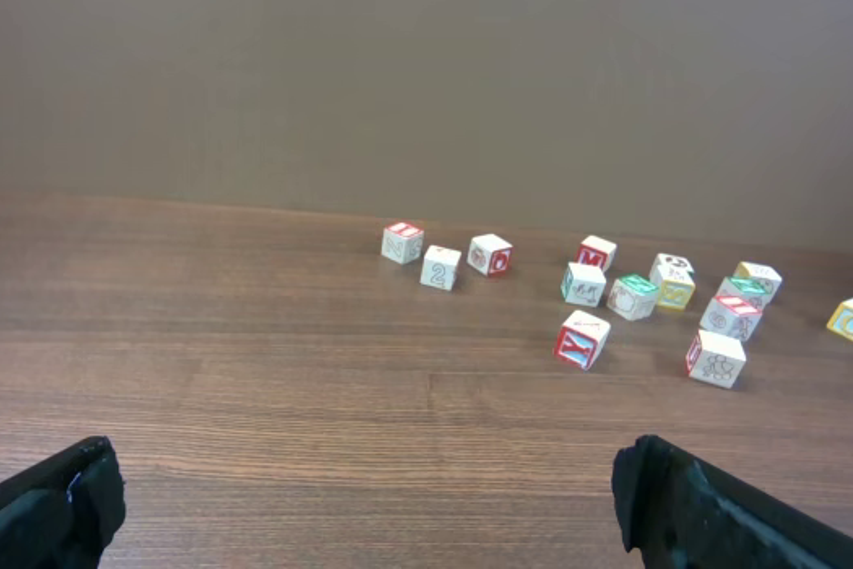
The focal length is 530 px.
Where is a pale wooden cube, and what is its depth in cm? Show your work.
Position in the image: (582, 285)
Opposite edges: (563, 281), (603, 288)
Size in the image = √((603 − 563)² + (288 − 281)²) = 41 px
Actual size ≈ 3.6 cm
Distance = focal length × actual size ÷ size in the image = 530 × 3.6 ÷ 41 = 46.5 cm
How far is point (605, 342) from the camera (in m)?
0.446
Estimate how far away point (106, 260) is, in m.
0.476
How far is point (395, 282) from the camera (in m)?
0.498
